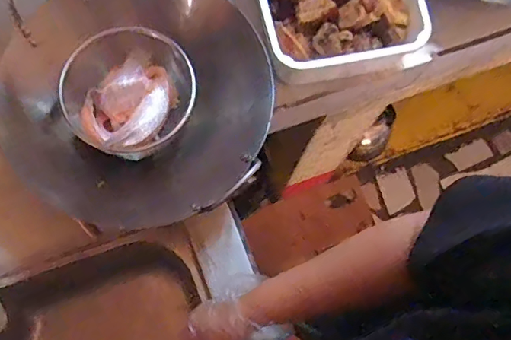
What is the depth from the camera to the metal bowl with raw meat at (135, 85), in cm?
67.4
